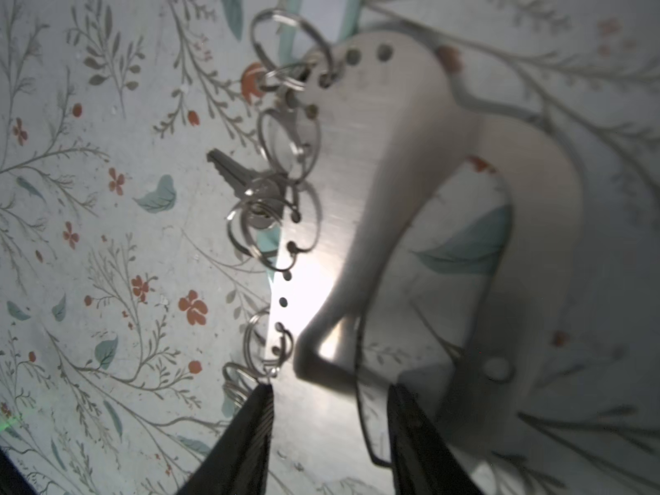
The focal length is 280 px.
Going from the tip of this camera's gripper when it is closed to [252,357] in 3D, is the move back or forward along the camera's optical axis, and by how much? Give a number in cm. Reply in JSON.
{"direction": "forward", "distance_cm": 2.5}

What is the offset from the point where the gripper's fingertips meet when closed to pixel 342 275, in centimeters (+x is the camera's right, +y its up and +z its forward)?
(0.5, 3.9, 0.1)

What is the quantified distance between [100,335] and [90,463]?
11.0cm

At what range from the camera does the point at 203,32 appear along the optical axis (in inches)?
3.90

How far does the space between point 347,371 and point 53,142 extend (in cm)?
18.5

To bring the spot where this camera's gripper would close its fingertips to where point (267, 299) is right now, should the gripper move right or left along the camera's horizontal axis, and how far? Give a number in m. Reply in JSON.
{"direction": "left", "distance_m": 0.024}

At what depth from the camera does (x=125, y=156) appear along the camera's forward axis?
0.127m

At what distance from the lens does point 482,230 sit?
0.077 m

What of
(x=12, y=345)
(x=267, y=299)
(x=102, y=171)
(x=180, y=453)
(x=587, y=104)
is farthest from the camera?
(x=12, y=345)

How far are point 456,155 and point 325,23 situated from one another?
0.054 meters

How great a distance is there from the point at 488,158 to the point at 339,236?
0.158 ft

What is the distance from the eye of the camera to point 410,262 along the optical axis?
0.284 feet

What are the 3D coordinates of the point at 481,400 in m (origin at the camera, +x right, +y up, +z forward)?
(0.047, -0.044, 0.086)

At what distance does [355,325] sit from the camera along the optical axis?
98 millimetres

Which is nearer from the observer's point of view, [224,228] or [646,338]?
[646,338]

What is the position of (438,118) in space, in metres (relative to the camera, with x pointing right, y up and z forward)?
(0.030, 0.033, 0.076)

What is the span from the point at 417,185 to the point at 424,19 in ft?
0.133

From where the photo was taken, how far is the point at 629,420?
7.3cm

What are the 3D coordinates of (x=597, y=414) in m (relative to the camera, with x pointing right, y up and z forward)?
(0.072, -0.042, 0.075)

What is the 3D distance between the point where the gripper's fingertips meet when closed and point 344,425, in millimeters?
22

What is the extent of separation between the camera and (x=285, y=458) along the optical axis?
125 millimetres

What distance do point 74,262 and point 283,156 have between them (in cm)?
15.2

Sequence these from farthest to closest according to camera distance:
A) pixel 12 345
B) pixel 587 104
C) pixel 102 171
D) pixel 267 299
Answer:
pixel 12 345 → pixel 102 171 → pixel 267 299 → pixel 587 104

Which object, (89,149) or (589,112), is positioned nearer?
(589,112)

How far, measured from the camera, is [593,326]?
0.072 meters

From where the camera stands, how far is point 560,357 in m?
0.076

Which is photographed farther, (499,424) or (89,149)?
(89,149)
